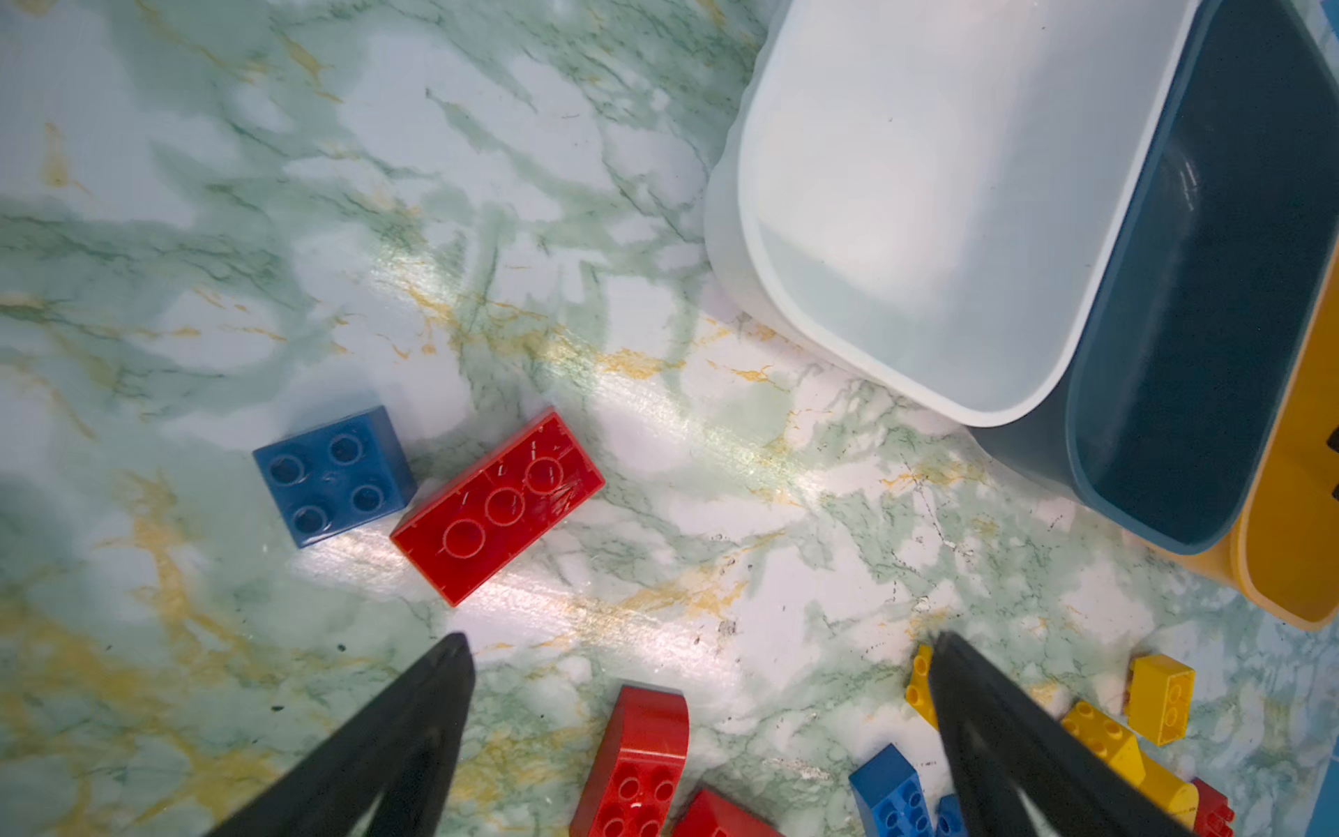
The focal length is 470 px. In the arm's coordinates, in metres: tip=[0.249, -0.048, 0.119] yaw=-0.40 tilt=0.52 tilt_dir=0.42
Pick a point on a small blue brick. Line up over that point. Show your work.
Small blue brick: pixel (337, 475)
Where the gripper would land: (596, 494)
Gap right in the image: about -0.086 m
Gap up in the image: about 0.020 m
Image right, in the arm's axes = (cos(yaw), sin(yaw)) = (cos(-0.40), sin(-0.40)) = (0.921, -0.389)
Image up, in the arm's axes = (-sin(yaw), cos(yaw)) = (0.389, 0.921)
Move = gap right * image right + gap up * image up = -0.086 * (0.921, -0.389) + 0.020 * (0.389, 0.921) = (-0.071, 0.052) m
New position = tip + move = (0.249, -0.048) + (-0.071, 0.052) = (0.178, 0.004) m
Length of the move = sqrt((-0.071)^2 + 0.052^2) = 0.088 m
Already lined up (within 0.02 m)? 0.088 >= 0.02, so no
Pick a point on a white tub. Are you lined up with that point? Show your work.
White tub: pixel (927, 169)
Where the gripper would land: (596, 494)
Gap right in the image: about 0.166 m
Gap up in the image: about 0.140 m
Image right, in the arm's axes = (cos(yaw), sin(yaw)) = (cos(-0.40), sin(-0.40)) = (0.921, -0.389)
Image up, in the arm's axes = (-sin(yaw), cos(yaw)) = (0.389, 0.921)
Move = gap right * image right + gap up * image up = 0.166 * (0.921, -0.389) + 0.140 * (0.389, 0.921) = (0.207, 0.064) m
New position = tip + move = (0.249, -0.048) + (0.207, 0.064) = (0.456, 0.016) m
Length of the move = sqrt(0.207^2 + 0.064^2) = 0.217 m
Lined up (within 0.02 m)? 0.217 >= 0.02, so no
